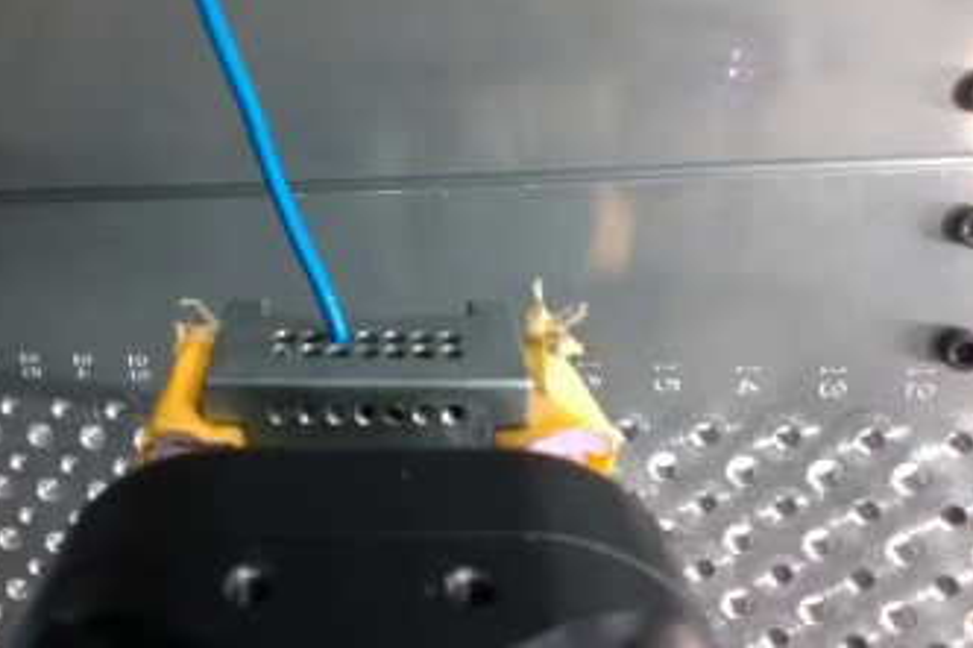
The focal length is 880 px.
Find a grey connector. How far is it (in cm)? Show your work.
Pixel: (361, 362)
Edge pixels: (209, 372), (526, 372)
Apparent size = 526 - 209 = 317 px
Physical size ≈ 4.3 cm
Distance = focal length · physical size / apparent size = 880 · 4.3 / 317 = 11.9 cm
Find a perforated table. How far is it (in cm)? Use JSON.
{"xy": [655, 89], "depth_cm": 22.1}
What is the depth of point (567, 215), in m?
0.235
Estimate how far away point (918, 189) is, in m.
0.210
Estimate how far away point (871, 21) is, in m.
0.204
